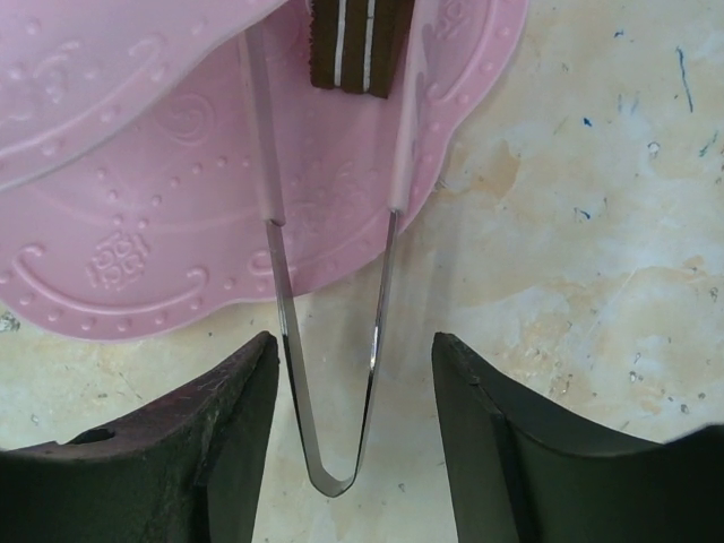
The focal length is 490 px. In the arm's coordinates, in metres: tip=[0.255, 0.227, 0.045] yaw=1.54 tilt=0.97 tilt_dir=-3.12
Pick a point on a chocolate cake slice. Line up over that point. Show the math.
Chocolate cake slice: at (359, 27)
Spot straight below the gripper: (365, 339)
Offset right in the image ≈ -0.001 m
Offset up in the image ≈ 0.109 m
Image right, in the arm's axes = (cos(yaw), sin(yaw)) = (cos(1.54), sin(1.54)) = (0.031, 1.000)
Image up, in the arm's axes = (-sin(yaw), cos(yaw)) = (-1.000, 0.031)
Move = offset right × image right + offset up × image up = -0.001 × (0.031, 1.000) + 0.109 × (-1.000, 0.031) = (-0.109, 0.002) m
Target = tip + move = (0.255, 0.227) + (-0.109, 0.002) = (0.146, 0.229) m
Distance to move = √((-0.109)² + 0.002²) = 0.109 m
Lined up to begin with (within 0.02 m)? 0.109 ≥ 0.02, so no
